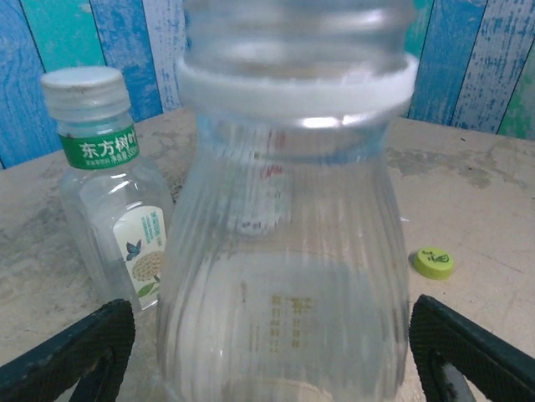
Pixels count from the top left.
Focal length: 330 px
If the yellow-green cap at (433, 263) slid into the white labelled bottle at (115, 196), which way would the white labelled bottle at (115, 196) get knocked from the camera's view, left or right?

left

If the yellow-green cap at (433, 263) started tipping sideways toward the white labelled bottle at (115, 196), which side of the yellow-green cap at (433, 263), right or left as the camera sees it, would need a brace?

left

